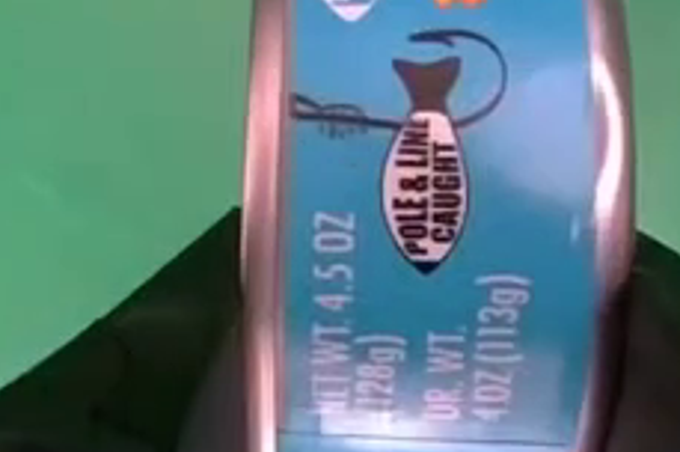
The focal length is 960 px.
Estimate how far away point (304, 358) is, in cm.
8.2
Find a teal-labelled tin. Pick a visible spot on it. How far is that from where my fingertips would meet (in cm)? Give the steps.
Where the fingertips would meet: pixel (394, 255), depth ≈ 11.0 cm
Teal-labelled tin: pixel (437, 159), depth ≈ 8.1 cm
Forward = object depth - fingertip depth = 8.1 - 11.0 = -2.9 cm
Right of the fingertips ≈ 0.1 cm
Down from the fingertips ≈ -1.3 cm
Distance = √(forward² + right² + down²) = √((-2.9)² + 0.1² + (-1.3)²) = 3.2 cm
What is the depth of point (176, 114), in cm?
20.3
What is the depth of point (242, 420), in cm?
8.5
